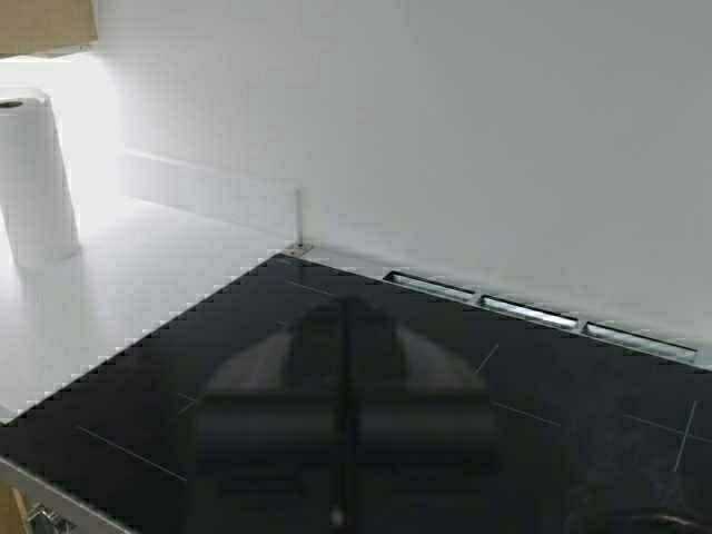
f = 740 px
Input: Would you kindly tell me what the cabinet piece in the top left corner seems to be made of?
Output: It seems to be made of wood or a wood-look material.
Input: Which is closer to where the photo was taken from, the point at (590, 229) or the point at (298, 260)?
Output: point at (590, 229)
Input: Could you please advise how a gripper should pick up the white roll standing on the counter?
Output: Grip it gently around its sides and lift straight up, so the soft roll isn't crushed.
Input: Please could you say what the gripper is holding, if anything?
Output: Nothing that can be seen.
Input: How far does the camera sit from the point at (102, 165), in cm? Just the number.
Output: 131.3
